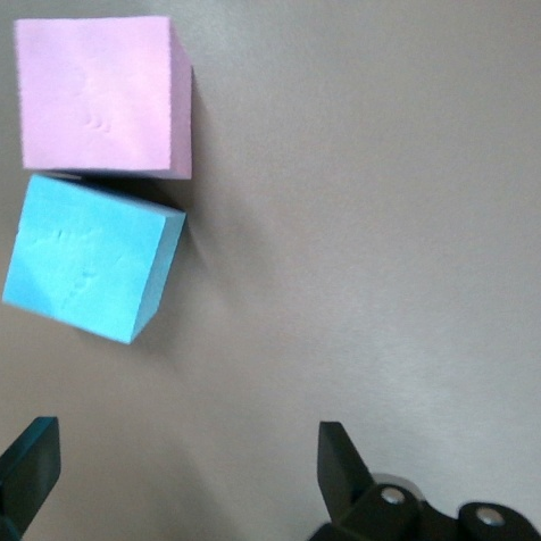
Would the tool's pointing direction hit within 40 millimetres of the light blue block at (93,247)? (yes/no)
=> no
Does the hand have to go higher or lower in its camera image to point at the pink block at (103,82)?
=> up
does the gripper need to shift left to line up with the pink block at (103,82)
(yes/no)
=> yes
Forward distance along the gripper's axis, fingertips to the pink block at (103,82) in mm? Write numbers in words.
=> twenty-four millimetres
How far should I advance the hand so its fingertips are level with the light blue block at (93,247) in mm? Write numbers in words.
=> thirty-one millimetres
